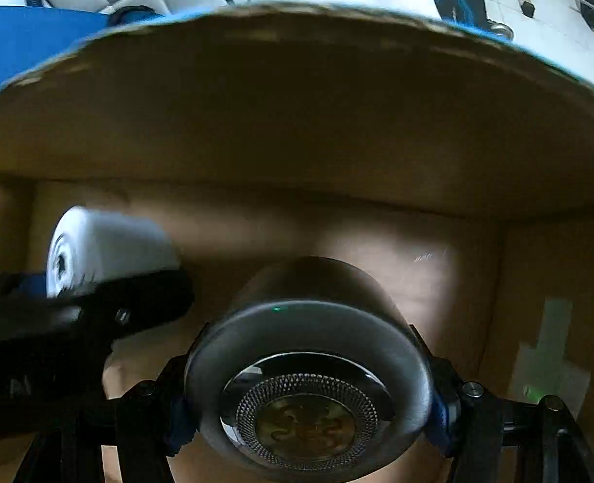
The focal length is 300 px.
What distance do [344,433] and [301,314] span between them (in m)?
0.037

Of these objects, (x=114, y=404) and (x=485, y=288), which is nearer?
(x=114, y=404)

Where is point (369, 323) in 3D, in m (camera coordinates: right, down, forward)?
(0.018, 0.020, 0.070)

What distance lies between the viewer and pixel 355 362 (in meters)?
0.070

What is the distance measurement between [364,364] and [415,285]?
7.1cm

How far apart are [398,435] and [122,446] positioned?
7.4 cm

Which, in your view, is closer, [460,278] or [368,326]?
[368,326]

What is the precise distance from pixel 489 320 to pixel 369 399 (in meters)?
0.086

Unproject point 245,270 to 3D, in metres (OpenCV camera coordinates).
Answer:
(-0.025, 0.014, 0.141)

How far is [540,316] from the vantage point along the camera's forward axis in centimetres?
8.0

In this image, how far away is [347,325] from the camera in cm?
7.0

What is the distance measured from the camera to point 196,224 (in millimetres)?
145

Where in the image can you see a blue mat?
(21, 46)

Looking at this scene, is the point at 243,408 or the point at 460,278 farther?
the point at 460,278

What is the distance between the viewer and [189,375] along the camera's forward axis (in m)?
0.075

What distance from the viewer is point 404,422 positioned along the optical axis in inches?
2.74

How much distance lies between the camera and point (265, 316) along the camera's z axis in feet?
0.236

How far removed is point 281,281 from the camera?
0.279ft
